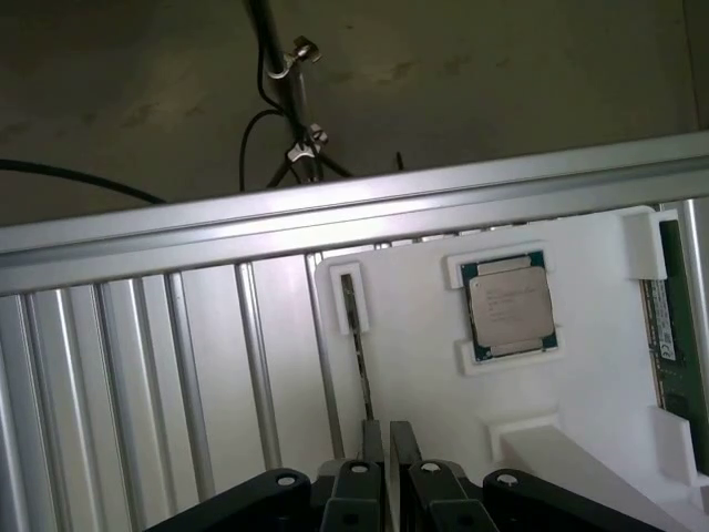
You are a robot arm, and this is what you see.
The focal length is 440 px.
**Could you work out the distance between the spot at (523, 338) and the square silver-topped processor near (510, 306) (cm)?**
1.9

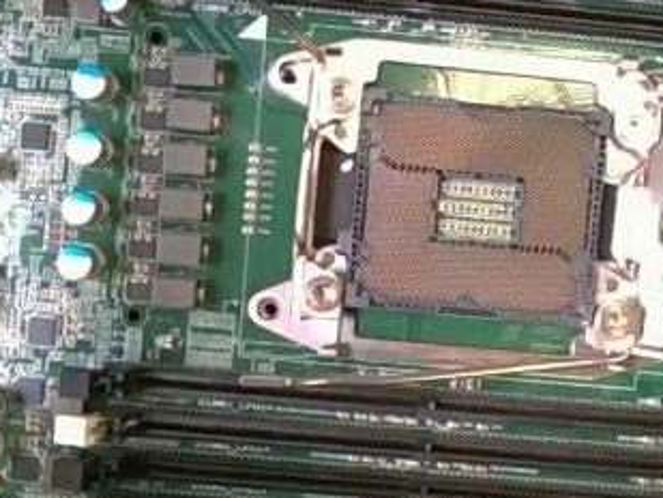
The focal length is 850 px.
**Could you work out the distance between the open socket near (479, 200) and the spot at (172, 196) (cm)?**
7.3

